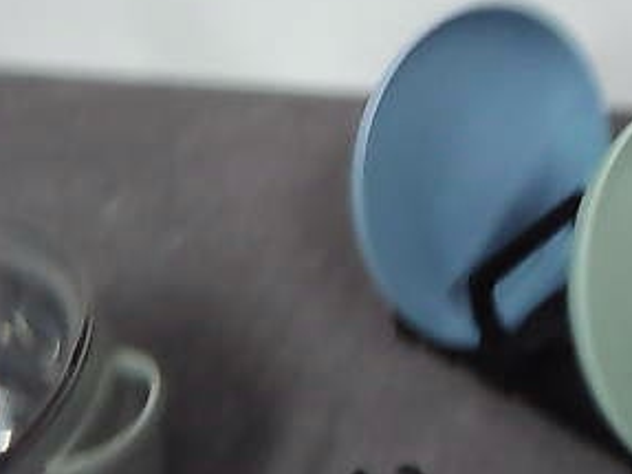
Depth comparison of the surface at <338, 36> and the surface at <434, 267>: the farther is the surface at <338, 36>.
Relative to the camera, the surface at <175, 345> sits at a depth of 66.9 cm.
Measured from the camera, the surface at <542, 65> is 58.7 cm away.
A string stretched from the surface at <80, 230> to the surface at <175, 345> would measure 17.6 cm.
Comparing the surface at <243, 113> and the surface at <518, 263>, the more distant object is the surface at <243, 113>.
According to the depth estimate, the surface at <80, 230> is 79.8 cm from the camera.
